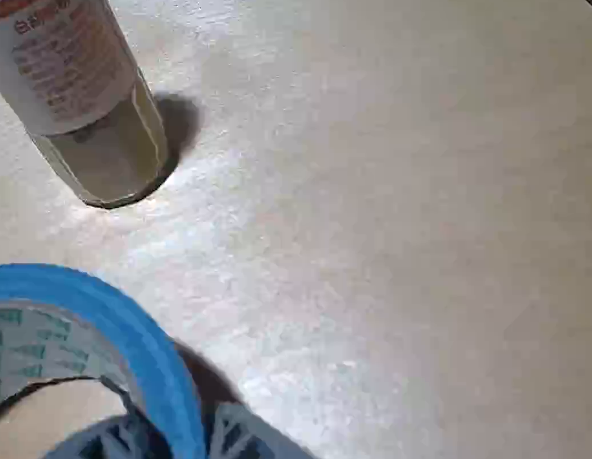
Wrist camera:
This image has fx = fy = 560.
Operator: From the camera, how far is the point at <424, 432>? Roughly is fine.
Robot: about 134 millimetres
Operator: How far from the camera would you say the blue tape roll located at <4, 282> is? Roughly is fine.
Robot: about 112 millimetres
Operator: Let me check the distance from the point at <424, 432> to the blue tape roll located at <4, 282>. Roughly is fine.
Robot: about 103 millimetres
